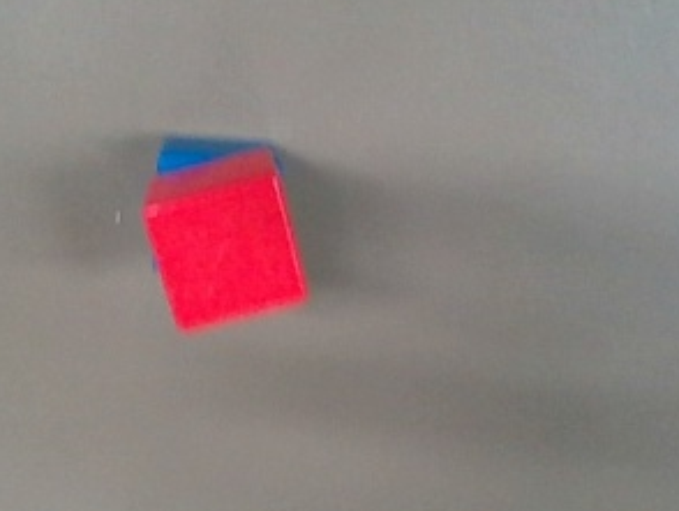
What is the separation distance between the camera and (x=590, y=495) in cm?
47.4

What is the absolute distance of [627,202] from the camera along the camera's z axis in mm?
430

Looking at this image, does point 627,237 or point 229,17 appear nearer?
point 229,17

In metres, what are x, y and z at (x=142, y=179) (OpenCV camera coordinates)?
(-0.089, -0.034, 0.398)

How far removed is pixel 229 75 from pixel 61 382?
6.59 inches

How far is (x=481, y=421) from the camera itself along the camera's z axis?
45.4 cm

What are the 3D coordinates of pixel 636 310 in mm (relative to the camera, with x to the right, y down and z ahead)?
(143, 27, 446)

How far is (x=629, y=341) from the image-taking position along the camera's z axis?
45.0 centimetres

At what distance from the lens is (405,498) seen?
46.1 cm

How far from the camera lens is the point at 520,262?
43.2 centimetres

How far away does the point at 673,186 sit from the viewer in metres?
0.430

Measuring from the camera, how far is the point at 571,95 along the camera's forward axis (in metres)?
0.412

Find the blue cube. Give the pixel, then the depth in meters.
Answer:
(209, 151), 0.378 meters

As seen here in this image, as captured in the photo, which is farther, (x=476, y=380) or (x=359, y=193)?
(x=476, y=380)

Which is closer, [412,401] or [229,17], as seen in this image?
[229,17]

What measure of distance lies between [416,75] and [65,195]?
0.165m

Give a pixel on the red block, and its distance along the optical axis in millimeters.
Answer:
(227,250), 319 millimeters

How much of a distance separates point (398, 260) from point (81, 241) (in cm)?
14.7

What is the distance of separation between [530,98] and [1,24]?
233 millimetres
